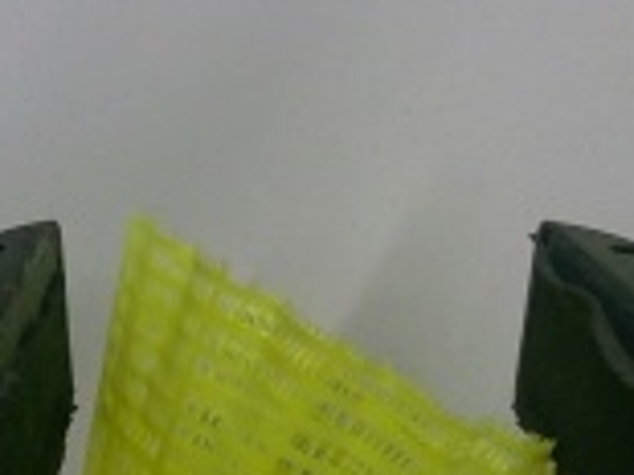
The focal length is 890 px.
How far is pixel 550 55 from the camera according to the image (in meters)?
0.16

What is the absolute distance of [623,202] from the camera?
0.480ft

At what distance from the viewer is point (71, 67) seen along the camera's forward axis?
15.2 centimetres

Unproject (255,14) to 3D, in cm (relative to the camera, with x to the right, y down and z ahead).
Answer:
(-1.1, -3.8, 15.7)

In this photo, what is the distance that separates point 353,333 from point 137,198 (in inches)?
1.63

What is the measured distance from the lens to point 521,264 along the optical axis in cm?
14.2

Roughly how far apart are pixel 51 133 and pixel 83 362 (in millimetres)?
43

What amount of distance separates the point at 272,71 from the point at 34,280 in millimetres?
72

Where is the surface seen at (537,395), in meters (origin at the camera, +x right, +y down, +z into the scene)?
(0.025, 0.018, 0.103)

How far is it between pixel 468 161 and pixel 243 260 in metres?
0.04

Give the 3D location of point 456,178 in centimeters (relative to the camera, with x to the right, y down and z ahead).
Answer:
(2.2, -0.9, 14.7)

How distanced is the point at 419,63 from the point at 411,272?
3.7 cm

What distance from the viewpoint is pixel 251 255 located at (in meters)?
0.14

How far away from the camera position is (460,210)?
0.14m

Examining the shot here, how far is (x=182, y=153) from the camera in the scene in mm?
147

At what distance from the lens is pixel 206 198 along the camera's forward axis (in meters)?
0.14

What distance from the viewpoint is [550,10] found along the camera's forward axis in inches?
6.27
